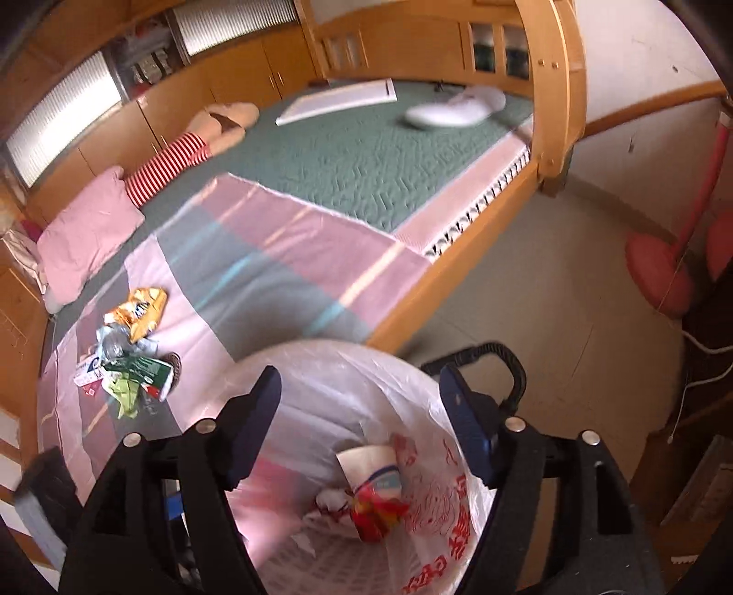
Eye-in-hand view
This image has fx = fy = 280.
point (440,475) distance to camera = 221 mm
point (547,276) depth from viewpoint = 740 mm
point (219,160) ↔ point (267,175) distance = 405 mm
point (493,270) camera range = 794 mm
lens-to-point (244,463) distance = 76 mm
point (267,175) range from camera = 648 mm
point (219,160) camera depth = 859 mm
